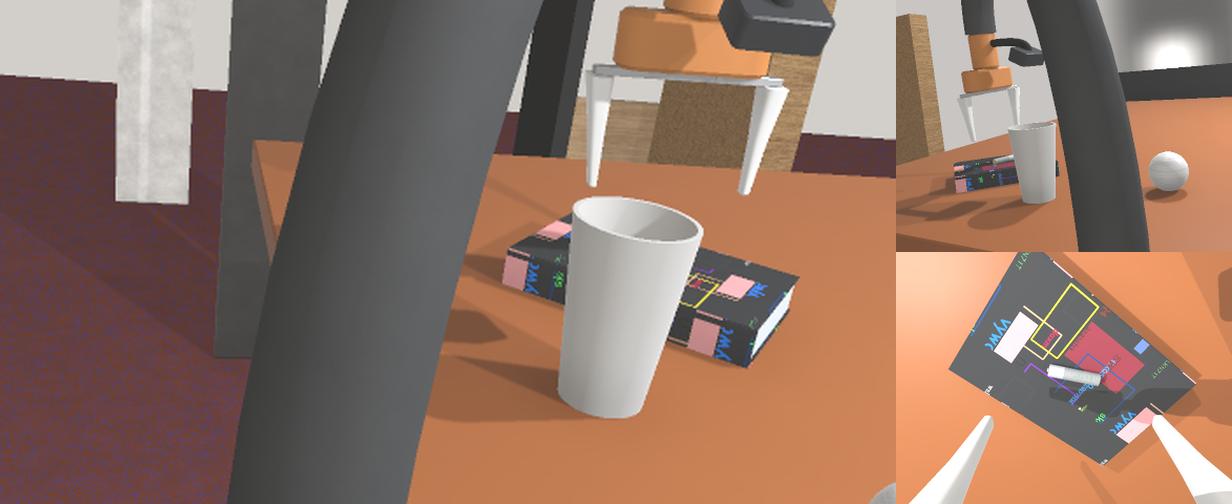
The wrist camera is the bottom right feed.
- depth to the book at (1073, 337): 17.8 cm
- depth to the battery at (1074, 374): 18.0 cm
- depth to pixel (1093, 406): 20.3 cm
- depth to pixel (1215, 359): 21.2 cm
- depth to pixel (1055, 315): 17.1 cm
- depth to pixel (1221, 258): 17.7 cm
